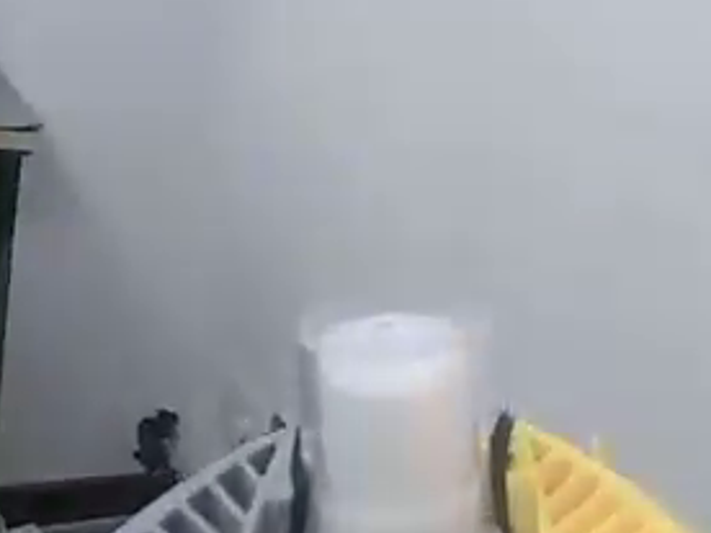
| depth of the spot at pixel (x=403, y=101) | 1.21 meters. |
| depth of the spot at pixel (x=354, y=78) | 1.28 meters. |
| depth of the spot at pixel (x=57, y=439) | 1.80 meters. |
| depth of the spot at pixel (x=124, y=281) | 1.72 meters. |
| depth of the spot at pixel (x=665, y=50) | 0.89 meters. |
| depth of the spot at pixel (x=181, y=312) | 1.68 meters. |
